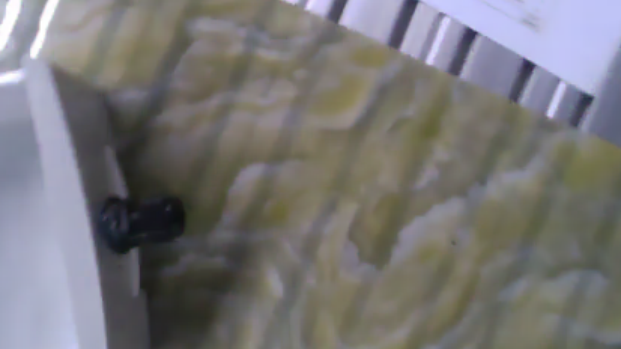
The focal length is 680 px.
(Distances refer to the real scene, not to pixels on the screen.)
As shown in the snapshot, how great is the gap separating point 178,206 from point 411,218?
0.140m

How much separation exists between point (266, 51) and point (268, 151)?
0.059 m

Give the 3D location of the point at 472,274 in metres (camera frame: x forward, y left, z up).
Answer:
(0.401, -0.097, -0.060)

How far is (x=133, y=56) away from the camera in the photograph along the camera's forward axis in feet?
1.347

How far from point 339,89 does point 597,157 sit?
160 millimetres

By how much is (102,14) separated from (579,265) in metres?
0.320

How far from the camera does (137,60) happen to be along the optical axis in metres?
0.410

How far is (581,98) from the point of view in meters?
0.402

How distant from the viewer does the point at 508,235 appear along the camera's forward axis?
1.315ft

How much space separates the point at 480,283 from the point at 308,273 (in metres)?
0.103

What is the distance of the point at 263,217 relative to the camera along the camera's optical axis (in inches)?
15.98

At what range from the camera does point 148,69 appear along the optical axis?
41.0 cm

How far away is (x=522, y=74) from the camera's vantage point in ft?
1.324

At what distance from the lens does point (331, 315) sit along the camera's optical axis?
40.3cm

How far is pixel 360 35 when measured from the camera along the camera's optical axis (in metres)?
0.406

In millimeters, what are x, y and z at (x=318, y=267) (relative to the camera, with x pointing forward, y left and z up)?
(404, -4, -55)

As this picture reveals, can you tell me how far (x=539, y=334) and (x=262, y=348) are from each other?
16.6 cm

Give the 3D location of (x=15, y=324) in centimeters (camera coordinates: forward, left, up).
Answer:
(40.5, 17.1, -8.7)
